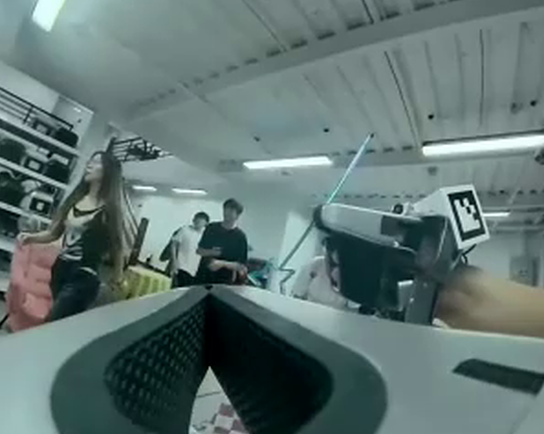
Which is nearer to the camera, would you say: the point at (303, 107) or the point at (215, 191)?
The closer one is the point at (303, 107).
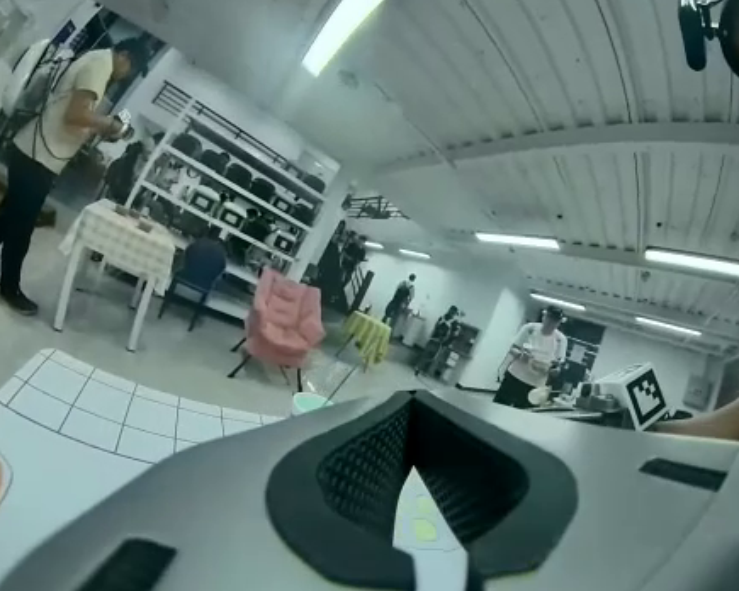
Which is nearer to the camera, would you say: the point at (184, 172) or the point at (304, 158)?
The closer one is the point at (184, 172).
